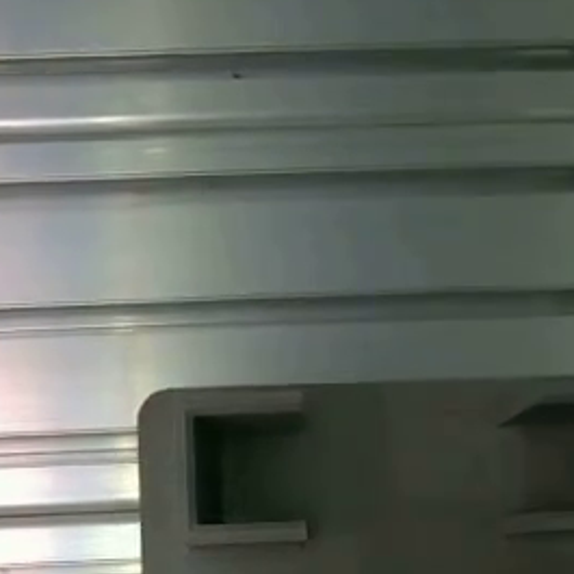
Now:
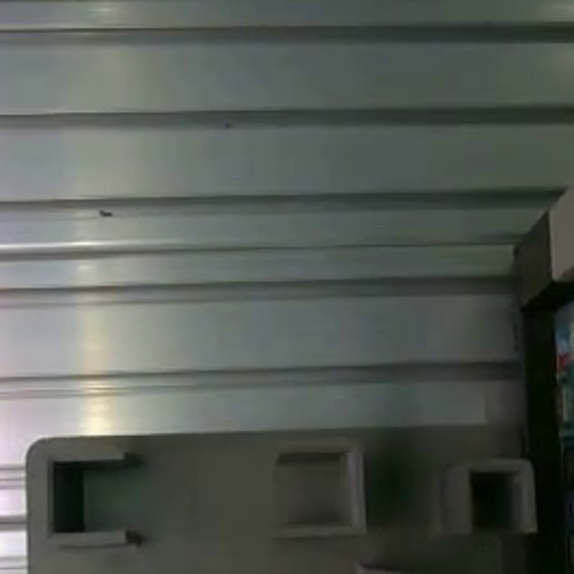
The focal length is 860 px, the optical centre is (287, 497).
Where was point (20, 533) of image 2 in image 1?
[129, 527]
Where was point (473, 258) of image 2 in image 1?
out of view
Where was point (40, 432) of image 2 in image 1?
[155, 382]
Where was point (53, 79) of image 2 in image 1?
out of view
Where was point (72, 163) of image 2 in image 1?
[198, 3]
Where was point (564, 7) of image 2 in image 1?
out of view
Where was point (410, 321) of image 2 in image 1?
out of view
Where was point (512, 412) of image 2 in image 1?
out of view
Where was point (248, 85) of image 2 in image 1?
out of view
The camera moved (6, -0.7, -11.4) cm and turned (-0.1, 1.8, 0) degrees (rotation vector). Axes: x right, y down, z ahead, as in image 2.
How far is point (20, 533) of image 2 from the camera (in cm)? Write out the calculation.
Same point in image 1: (129, 527)
Lens distortion: small
Without the rotation = (129, 527) rotated by (0.1, -1.8, 0) degrees = (101, 526)
Parallax in x = 101 - 20 = 81 px
Pixels from centre = 101 - 287 = -186 px
Depth = (focal length * move right - pixels from centre * move ahead) / parallax = (860 * 6 - (-186) * (-11.4)) / 81 = (5160 - 2120.4) / 81 = 3039.6 / 81 = 37.5 cm
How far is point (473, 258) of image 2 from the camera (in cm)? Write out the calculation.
Same point in image 1: out of view, so can't triangulate
Depth by eye ~ 38.9 cm
